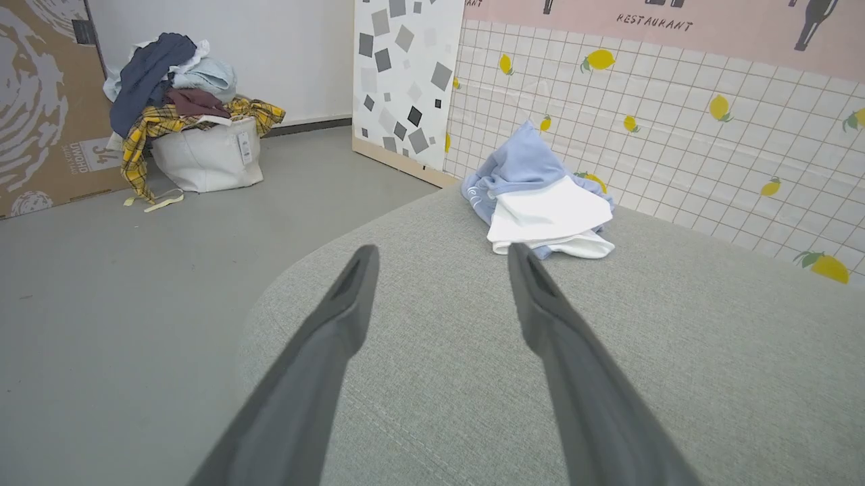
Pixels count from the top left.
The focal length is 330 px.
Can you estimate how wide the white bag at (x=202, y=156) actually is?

22.3 cm

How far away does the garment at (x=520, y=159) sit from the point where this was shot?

36.1 cm

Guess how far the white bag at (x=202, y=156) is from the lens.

108.7 cm

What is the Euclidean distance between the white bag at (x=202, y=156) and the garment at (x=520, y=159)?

113.9 cm

